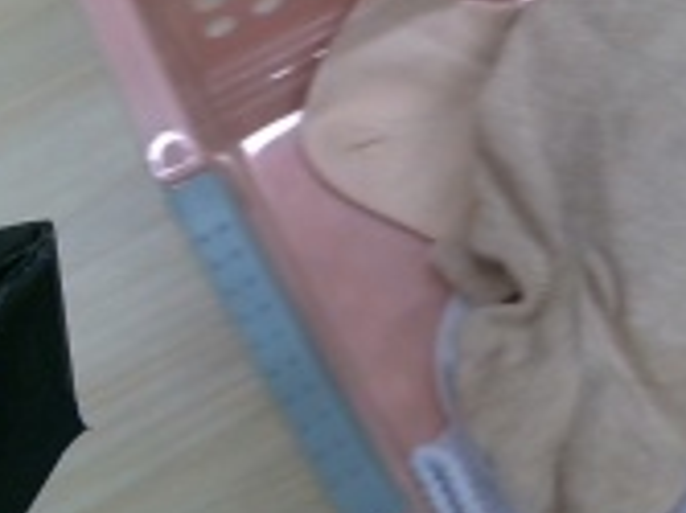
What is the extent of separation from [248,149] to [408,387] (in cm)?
8.4

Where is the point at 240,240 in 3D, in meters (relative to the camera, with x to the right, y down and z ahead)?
(-0.020, -0.003, 0.178)

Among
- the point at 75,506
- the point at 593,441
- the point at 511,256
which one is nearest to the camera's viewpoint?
the point at 593,441

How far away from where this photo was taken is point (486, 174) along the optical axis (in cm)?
23.8

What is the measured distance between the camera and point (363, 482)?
0.17 meters

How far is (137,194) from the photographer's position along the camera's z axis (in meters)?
0.27

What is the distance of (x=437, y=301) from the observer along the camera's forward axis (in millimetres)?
254

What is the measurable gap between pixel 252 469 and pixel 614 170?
127mm

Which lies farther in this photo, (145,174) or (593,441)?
(145,174)

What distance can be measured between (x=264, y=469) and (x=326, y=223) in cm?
7.1

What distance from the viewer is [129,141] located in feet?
0.90

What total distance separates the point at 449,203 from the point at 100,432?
11.7 cm

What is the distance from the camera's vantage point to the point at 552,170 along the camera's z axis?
0.756 feet

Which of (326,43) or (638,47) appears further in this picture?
(326,43)

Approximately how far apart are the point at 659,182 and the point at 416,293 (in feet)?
0.24

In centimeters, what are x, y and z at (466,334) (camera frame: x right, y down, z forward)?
(3.2, 2.0, 22.8)

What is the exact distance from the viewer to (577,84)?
0.23m

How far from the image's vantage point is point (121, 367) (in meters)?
0.26

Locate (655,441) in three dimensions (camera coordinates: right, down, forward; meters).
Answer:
(0.075, 0.044, 0.210)

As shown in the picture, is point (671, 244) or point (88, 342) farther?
point (88, 342)

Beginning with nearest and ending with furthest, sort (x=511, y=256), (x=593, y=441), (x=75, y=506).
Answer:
1. (x=593, y=441)
2. (x=511, y=256)
3. (x=75, y=506)

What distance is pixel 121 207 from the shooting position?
10.58 inches

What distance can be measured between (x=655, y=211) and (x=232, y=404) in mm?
127
